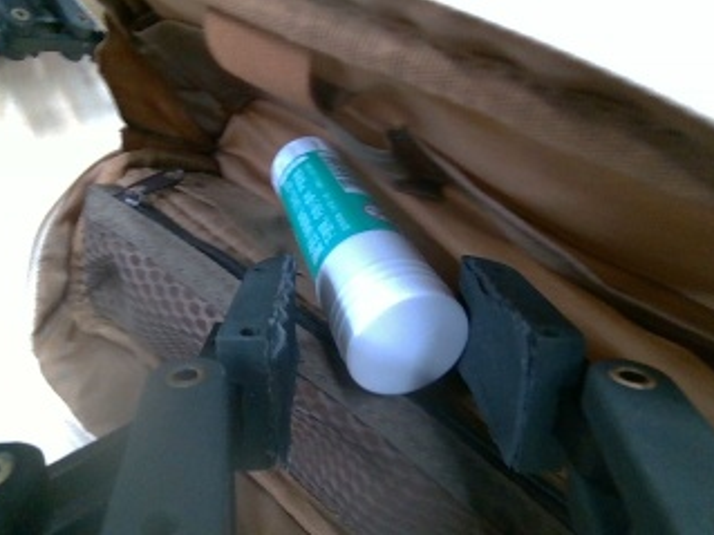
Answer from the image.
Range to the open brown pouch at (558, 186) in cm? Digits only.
8
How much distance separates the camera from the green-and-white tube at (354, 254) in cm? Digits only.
9
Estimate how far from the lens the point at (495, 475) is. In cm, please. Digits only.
9
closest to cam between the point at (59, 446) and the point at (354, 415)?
point at (354, 415)
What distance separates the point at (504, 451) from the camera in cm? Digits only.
8
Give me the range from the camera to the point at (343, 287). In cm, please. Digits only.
9
